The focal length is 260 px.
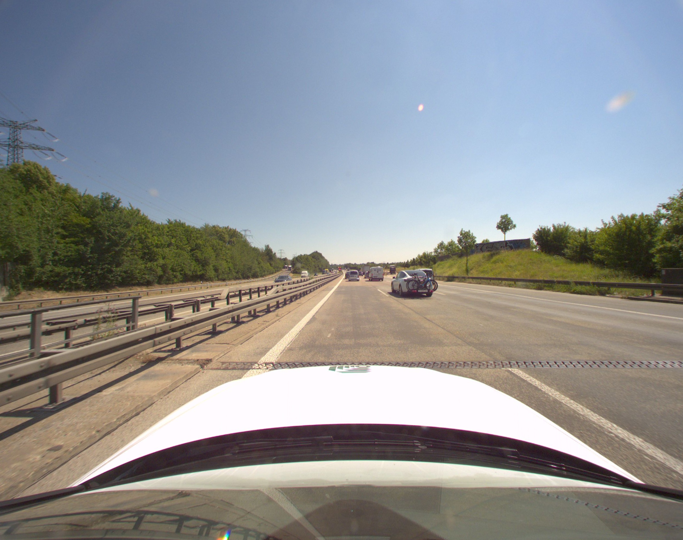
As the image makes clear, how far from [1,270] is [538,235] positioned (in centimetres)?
5898

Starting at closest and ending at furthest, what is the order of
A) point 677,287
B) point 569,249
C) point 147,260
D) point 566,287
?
point 677,287
point 566,287
point 569,249
point 147,260

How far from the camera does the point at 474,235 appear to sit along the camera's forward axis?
38.3 meters

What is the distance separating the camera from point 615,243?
22043 mm

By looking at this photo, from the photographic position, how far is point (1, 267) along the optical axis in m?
20.7

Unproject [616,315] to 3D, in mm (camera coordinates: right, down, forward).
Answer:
(8594, 1464, 8128)

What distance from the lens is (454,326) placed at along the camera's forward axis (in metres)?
6.78

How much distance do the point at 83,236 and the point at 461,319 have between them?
37.2m

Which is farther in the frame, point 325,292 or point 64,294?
point 64,294

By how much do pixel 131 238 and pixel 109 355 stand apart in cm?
3537

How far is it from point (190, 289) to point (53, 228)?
21.4 metres

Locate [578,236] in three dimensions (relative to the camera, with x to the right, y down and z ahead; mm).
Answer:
(27750, -3794, 30543)

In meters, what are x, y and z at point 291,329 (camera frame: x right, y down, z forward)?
(-1.48, 1.60, 6.84)

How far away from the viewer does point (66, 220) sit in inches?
1205

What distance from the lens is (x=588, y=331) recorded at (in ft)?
20.1

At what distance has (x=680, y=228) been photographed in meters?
14.9

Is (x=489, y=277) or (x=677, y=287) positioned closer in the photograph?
(x=677, y=287)

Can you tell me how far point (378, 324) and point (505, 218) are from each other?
139 ft

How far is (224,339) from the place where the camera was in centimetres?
558

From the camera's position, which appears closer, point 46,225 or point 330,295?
point 330,295

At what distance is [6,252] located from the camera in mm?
19116

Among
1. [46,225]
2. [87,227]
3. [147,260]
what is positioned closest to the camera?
[46,225]

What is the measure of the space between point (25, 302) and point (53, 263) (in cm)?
849
